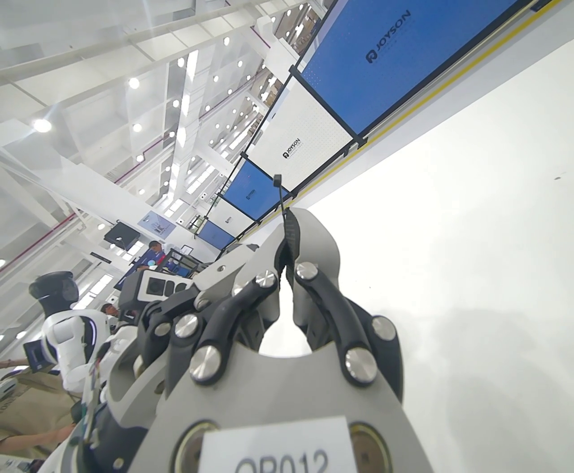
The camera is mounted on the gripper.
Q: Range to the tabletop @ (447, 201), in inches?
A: 9.9 in
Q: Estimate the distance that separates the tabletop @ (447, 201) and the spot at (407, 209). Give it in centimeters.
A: 5.2 cm
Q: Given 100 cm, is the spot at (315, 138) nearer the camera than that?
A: no
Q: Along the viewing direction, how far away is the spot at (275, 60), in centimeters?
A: 648.4 cm
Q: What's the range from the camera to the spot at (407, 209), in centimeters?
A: 29.7 cm
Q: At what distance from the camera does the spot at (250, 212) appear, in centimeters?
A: 409.6 cm
